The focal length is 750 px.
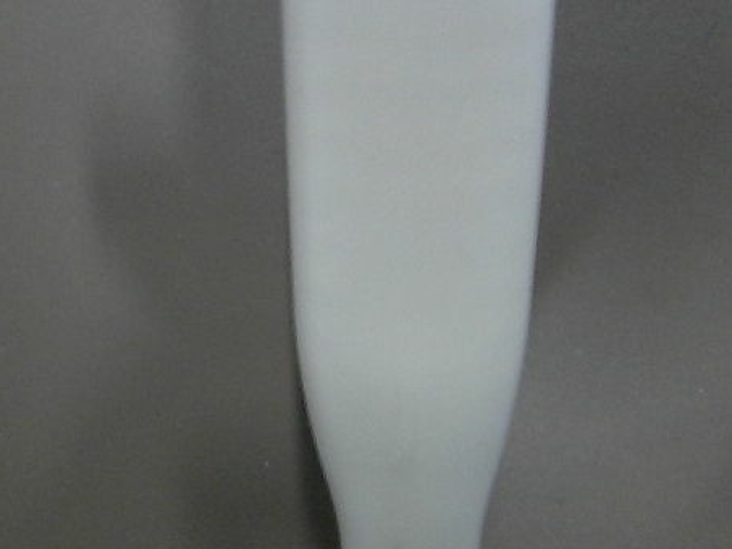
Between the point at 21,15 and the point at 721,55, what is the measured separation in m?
0.175

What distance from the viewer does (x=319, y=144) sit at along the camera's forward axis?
0.111 meters

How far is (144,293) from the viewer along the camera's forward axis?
0.203 meters

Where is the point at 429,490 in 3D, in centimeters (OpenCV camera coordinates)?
(1.0, 3.4, 11.9)

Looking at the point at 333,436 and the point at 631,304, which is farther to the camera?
the point at 631,304

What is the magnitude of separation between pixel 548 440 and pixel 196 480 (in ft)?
0.331

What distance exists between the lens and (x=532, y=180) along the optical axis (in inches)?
4.50

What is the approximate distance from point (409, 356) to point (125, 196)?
0.368 ft

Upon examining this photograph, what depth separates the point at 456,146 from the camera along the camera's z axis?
110 millimetres

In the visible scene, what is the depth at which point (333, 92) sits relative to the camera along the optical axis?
109 millimetres

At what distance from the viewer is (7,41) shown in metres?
0.184

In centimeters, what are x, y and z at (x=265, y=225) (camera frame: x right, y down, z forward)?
(-2.7, -1.3, 19.8)

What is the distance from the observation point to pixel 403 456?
0.117 meters

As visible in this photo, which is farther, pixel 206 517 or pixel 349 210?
pixel 206 517

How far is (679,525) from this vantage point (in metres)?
0.220

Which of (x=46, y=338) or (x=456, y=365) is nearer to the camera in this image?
(x=456, y=365)

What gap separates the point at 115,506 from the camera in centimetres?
21.8

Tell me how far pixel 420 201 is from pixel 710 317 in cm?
12.7

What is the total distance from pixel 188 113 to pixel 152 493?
11.0 centimetres

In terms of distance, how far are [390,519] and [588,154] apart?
0.376 feet

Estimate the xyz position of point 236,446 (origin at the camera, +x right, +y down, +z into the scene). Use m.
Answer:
(-0.037, 0.049, 0.213)
